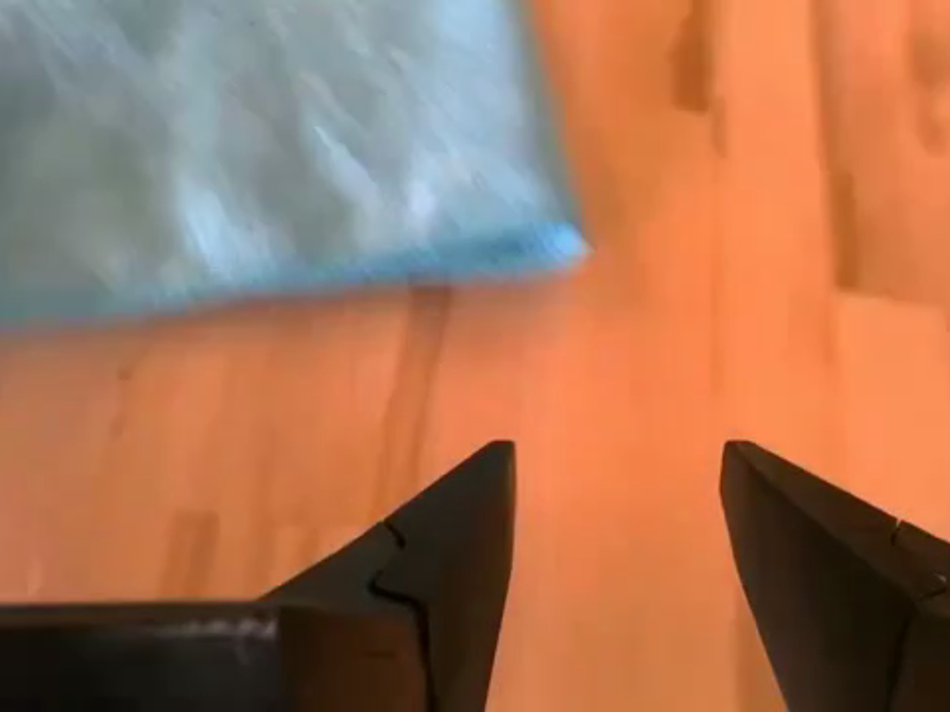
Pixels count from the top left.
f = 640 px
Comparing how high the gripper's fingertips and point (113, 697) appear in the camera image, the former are higher.
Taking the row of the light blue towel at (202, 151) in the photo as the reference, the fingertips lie below it.
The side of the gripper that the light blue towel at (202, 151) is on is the left.
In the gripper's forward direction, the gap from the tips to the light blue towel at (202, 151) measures 0.078 m.
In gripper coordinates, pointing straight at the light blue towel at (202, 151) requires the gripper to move up.
